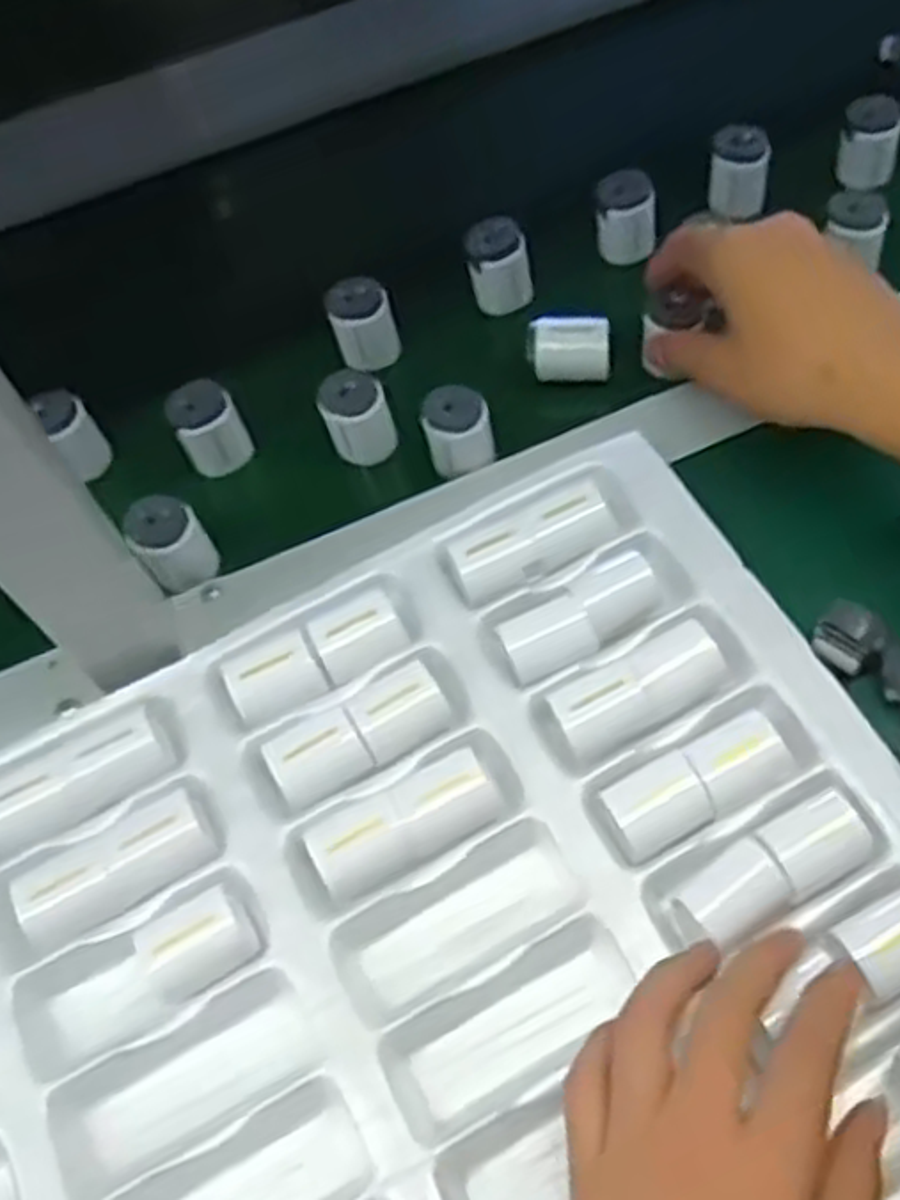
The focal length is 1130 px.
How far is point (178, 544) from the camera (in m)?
0.506
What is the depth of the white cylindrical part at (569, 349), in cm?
56.7
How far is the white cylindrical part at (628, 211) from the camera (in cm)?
60.1
